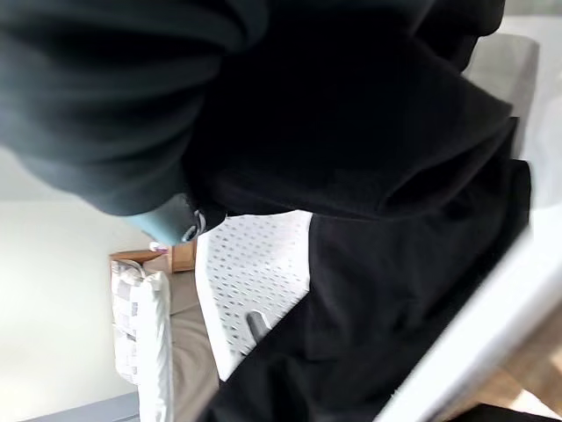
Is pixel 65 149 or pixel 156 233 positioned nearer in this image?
pixel 65 149

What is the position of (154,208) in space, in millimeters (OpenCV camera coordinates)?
(-41, -4, 90)

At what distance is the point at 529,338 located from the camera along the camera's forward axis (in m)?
0.179

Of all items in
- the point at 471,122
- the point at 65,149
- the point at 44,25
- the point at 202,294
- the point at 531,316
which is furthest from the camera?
the point at 202,294

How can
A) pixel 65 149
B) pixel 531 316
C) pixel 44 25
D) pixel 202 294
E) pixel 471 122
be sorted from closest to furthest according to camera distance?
pixel 44 25, pixel 65 149, pixel 471 122, pixel 531 316, pixel 202 294

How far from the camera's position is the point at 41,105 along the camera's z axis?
0.166 feet

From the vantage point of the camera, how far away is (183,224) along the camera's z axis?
0.329 feet

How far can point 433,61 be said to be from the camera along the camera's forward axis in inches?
3.24

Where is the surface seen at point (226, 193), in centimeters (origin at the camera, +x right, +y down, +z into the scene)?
(-1.6, -1.0, 9.3)

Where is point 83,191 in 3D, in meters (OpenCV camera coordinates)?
(-0.054, -0.009, 0.076)

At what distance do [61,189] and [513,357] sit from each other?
10.83 inches

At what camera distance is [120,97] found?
5.3 cm

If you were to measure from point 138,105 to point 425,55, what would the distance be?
0.083 meters

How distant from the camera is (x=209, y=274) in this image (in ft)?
1.353

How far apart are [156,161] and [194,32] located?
0.119 feet

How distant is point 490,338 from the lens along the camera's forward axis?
16.2cm

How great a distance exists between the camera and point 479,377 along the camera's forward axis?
175mm

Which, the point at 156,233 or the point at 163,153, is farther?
the point at 156,233

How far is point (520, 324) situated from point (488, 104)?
151mm

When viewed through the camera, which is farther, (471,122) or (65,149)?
(471,122)

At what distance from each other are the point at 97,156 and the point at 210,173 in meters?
0.033

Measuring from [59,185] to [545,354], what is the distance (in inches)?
11.23

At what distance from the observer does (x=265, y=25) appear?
62mm
